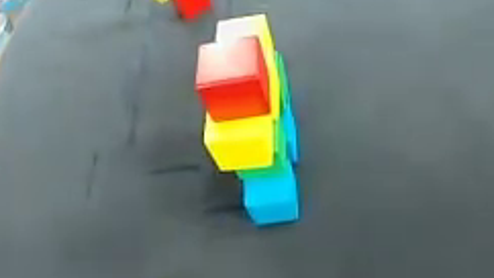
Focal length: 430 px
Query: If I'm looking through this camera, how far away is the red cube seen at (231, 82) in m?
Result: 0.198
Query: Could you tell me the width of the red cube seen at (231, 82) in m?
Result: 0.034
